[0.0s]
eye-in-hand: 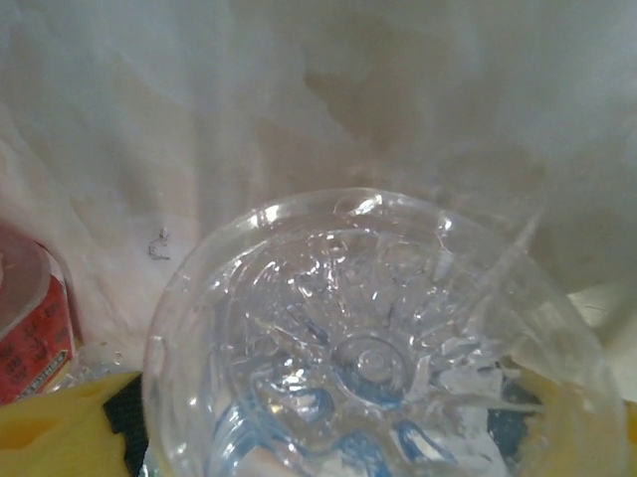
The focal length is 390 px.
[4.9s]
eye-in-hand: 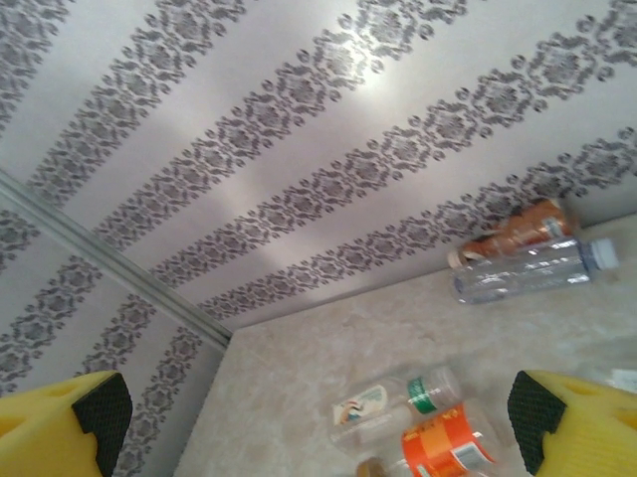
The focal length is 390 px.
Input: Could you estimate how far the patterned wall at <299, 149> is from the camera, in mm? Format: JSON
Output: {"result_mm": 525}
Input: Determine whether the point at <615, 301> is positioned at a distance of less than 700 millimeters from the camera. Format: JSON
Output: {"result": true}
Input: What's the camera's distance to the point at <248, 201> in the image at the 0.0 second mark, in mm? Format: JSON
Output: {"result_mm": 90}
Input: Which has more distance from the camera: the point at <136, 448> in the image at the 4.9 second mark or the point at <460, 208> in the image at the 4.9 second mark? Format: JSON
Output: {"result": "point at <136, 448> in the image at the 4.9 second mark"}
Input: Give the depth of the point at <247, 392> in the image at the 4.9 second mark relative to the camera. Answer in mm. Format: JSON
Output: {"result_mm": 733}
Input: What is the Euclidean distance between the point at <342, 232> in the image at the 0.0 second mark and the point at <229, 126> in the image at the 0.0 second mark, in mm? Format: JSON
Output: {"result_mm": 32}
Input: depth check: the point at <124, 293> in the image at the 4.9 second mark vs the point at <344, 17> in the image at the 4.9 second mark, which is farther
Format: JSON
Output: {"result": "point at <124, 293> in the image at the 4.9 second mark"}
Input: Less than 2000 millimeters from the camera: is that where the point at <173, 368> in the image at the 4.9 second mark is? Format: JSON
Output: {"result": true}
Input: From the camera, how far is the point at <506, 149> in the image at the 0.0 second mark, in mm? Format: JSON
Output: {"result_mm": 64}
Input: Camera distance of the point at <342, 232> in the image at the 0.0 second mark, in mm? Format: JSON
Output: {"result_mm": 83}
